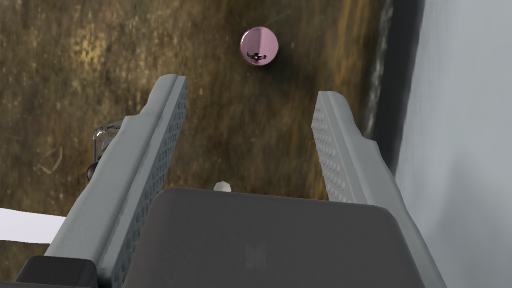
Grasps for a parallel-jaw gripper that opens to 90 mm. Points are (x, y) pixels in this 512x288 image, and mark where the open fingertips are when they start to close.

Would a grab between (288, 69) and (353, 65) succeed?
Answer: No

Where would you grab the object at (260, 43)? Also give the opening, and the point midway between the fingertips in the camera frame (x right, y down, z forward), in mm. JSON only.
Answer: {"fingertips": [[231, 25], [282, 71]], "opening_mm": 45, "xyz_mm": [1, -63, 267]}

